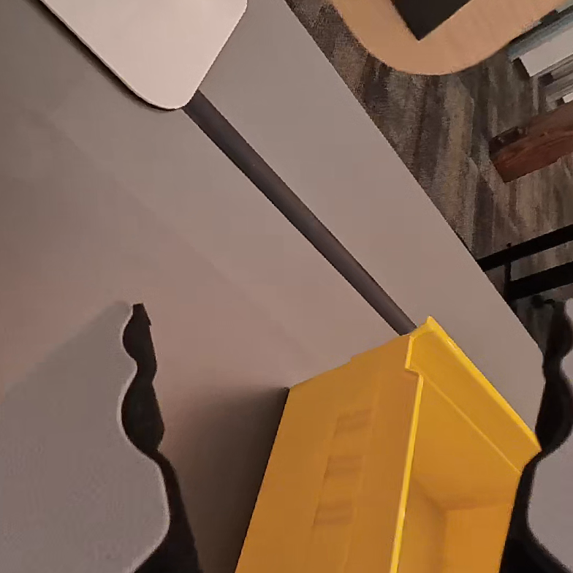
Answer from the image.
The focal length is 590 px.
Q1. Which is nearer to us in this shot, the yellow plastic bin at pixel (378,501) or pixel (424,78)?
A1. the yellow plastic bin at pixel (378,501)

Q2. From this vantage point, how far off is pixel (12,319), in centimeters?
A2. about 24.7 centimeters

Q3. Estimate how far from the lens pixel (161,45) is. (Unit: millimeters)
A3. about 353 millimeters

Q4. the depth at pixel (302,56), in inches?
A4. about 18.5 inches

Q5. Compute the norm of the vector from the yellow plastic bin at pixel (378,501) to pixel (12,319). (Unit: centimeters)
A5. about 16.3 centimeters

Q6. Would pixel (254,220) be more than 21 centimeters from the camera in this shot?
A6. yep

